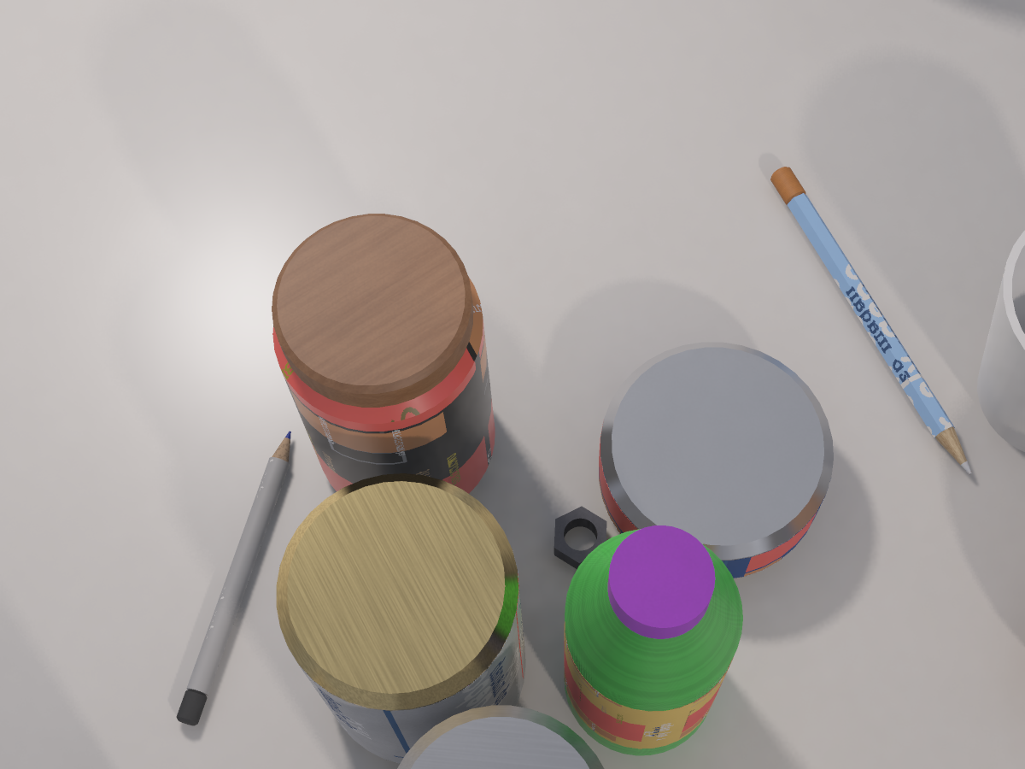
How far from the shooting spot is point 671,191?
0.642m

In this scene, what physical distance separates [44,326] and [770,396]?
29.1 centimetres

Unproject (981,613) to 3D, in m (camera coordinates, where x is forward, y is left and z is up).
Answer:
(0.569, -0.173, -0.084)

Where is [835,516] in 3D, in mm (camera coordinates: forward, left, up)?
(585, -122, -50)

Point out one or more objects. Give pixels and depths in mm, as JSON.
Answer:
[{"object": "pencil", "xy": [869, 314], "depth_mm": 608}, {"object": "bottle", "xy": [648, 638], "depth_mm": 447}]

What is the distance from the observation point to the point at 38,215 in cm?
64.6

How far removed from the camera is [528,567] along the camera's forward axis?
0.580 metres

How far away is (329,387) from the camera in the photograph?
477mm

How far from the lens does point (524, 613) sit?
574 millimetres

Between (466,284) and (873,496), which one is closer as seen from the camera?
(466,284)

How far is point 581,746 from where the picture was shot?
43.6 centimetres

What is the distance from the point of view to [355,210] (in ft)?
2.108

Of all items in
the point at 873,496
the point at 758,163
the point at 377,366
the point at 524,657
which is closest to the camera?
the point at 377,366

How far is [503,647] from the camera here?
0.463 meters

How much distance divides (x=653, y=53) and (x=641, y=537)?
29.6 cm

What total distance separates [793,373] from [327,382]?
0.189m

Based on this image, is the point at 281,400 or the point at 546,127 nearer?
the point at 281,400

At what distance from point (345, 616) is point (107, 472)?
178 mm
